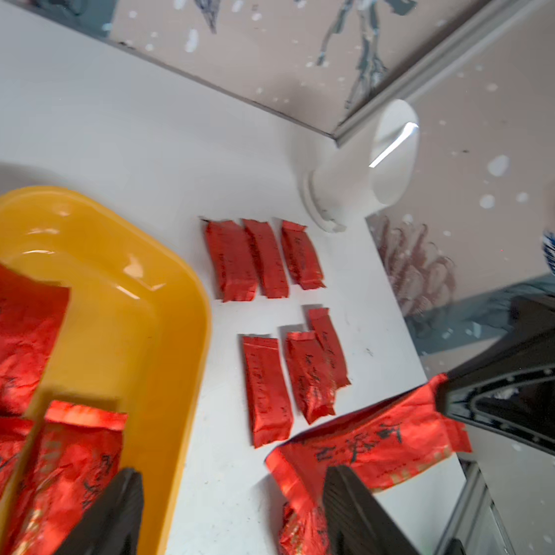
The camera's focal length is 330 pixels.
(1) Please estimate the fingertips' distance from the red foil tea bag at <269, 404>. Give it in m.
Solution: 0.265 m.
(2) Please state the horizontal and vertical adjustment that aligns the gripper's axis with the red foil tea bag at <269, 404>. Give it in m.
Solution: Right by 0.035 m; down by 0.171 m.
